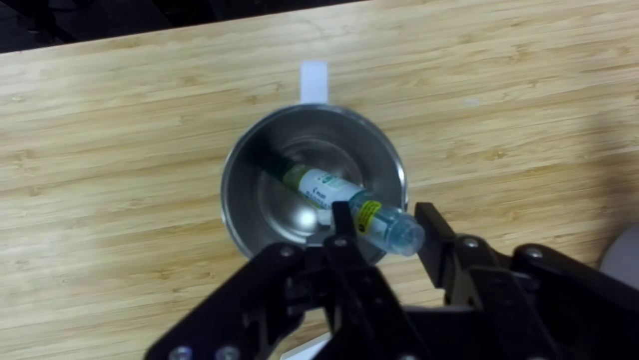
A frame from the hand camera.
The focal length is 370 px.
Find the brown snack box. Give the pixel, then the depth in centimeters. I don't see a brown snack box.
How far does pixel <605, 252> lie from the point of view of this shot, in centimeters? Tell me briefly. Maybe 27.1 cm.
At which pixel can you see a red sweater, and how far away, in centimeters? I can't find the red sweater in this picture.
